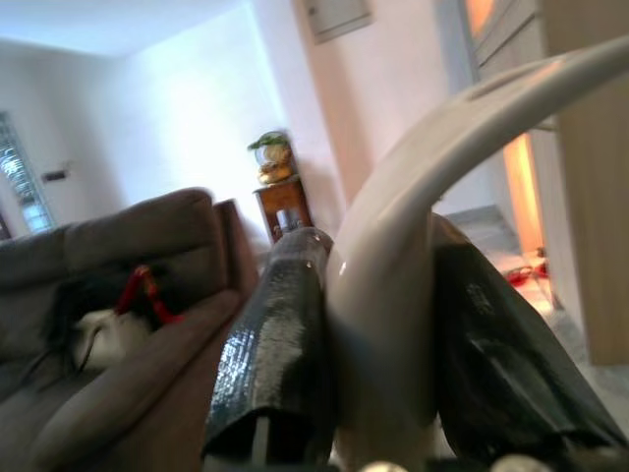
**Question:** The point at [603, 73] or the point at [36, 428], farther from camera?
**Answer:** The point at [36, 428].

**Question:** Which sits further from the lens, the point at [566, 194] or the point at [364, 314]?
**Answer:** The point at [566, 194].

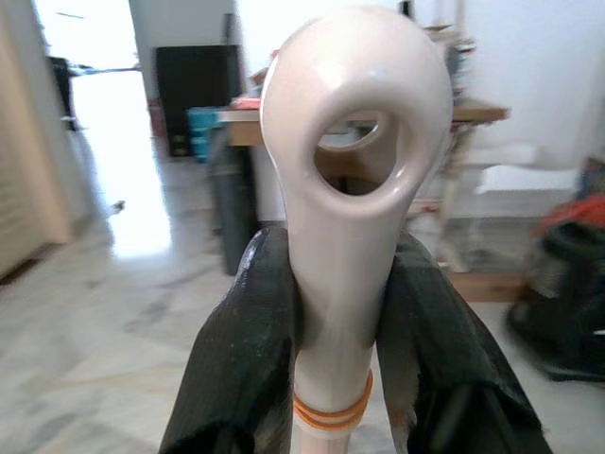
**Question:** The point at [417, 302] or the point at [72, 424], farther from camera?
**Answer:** The point at [72, 424].

